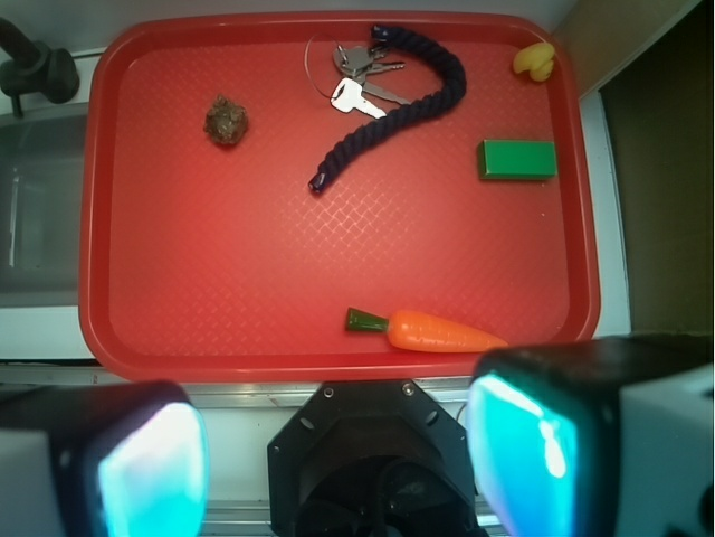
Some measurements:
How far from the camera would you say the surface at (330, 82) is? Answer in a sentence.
It's about 0.305 metres away.
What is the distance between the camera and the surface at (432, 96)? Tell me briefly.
0.298 metres.
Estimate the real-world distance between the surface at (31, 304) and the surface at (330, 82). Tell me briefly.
~0.315 metres
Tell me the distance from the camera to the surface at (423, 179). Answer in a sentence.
The camera is 0.301 metres from the surface at (423, 179).
